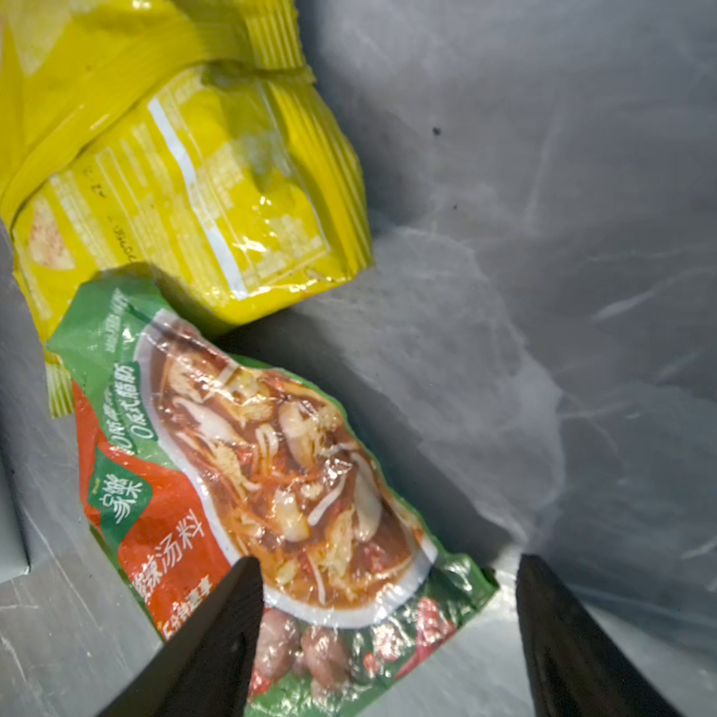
Would the horizontal pixel coordinate of the centre be smaller than that of the green packet at pixel (228, 466)? -> no
If this photo were placed immediately to the right of another photo, would the green packet at pixel (228, 466) be closer to the join than to this photo's outer edge? -> yes
